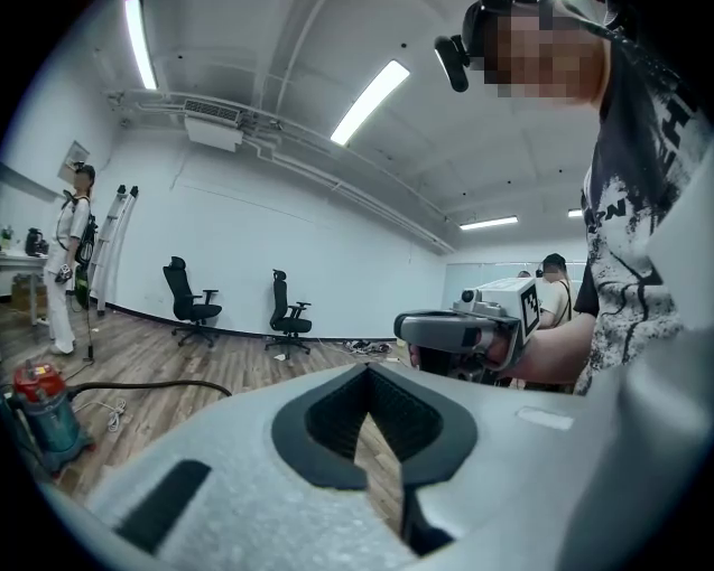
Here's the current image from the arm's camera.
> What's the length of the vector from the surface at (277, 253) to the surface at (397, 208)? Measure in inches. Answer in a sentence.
The estimated distance from the surface at (397, 208) to the surface at (277, 253) is 101.4in.
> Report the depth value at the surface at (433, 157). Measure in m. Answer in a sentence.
From the viewpoint of this photo, the surface at (433, 157) is 2.514m away.
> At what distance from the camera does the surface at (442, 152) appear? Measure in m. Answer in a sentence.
Seen from the camera, the surface at (442, 152) lies at a depth of 2.342m.
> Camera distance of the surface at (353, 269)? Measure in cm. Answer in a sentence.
The estimated depth of the surface at (353, 269) from the camera is 333.4cm.
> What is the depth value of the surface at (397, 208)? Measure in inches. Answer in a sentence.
The surface at (397, 208) is at a depth of 135.0in.
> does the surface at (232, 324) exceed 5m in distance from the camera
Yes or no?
no
